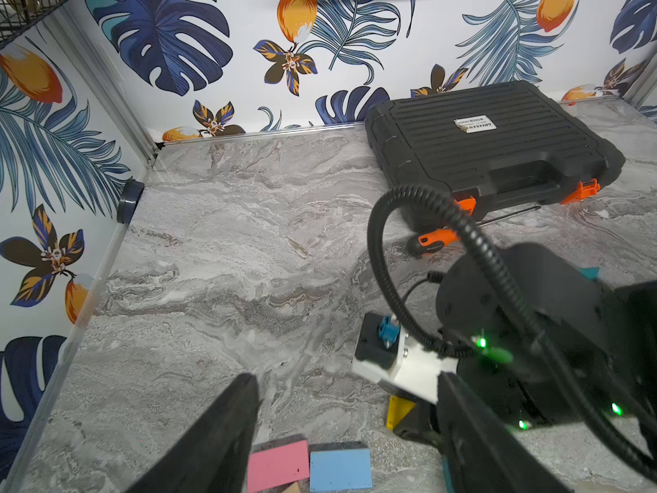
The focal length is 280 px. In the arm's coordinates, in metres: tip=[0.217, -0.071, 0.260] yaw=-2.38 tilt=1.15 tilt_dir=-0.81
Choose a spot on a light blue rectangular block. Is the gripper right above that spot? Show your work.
Light blue rectangular block: at (340, 467)
Going straight down, the gripper lands at: (347, 446)
Offset right in the image ≈ -0.007 m
Offset up in the image ≈ -0.017 m
Image right, in the arm's axes = (cos(yaw), sin(yaw)) = (cos(-2.38), sin(-2.38)) = (-0.724, -0.690)
Image up, in the arm's axes = (-sin(yaw), cos(yaw)) = (0.690, -0.724)
Move = offset right · image right + offset up · image up = -0.007 · (-0.724, -0.690) + (-0.017) · (0.690, -0.724) = (-0.007, 0.017) m
Goal = tip + move = (0.217, -0.071) + (-0.007, 0.017) = (0.210, -0.054) m
Length of the move = √((-0.007)² + 0.017²) = 0.018 m
Lined up (within 0.02 m)? 0.018 < 0.02, so yes
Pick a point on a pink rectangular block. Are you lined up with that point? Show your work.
Pink rectangular block: at (278, 464)
Going straight down, the gripper lands at: (347, 446)
Offset right in the image ≈ -0.069 m
Offset up in the image ≈ -0.014 m
Image right, in the arm's axes = (cos(yaw), sin(yaw)) = (cos(-2.38), sin(-2.38)) = (-0.724, -0.690)
Image up, in the arm's axes = (-sin(yaw), cos(yaw)) = (0.690, -0.724)
Move = offset right · image right + offset up · image up = -0.069 · (-0.724, -0.690) + (-0.014) · (0.690, -0.724) = (0.040, 0.058) m
Goal = tip + move = (0.217, -0.071) + (0.040, 0.058) = (0.257, -0.013) m
Length of the move = √(0.040² + 0.058²) = 0.070 m
Lined up (within 0.02 m)? 0.070 ≥ 0.02, so no
